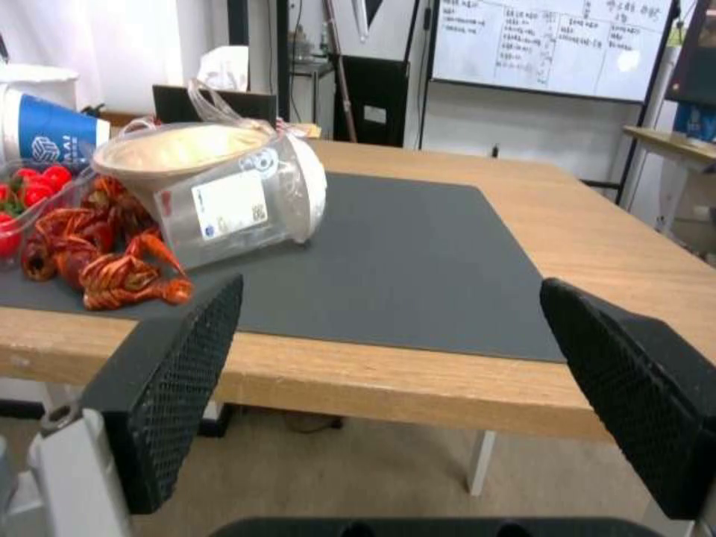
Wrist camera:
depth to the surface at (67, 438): 0.061 m
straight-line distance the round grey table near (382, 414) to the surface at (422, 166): not found
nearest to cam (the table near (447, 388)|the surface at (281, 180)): the table near (447, 388)
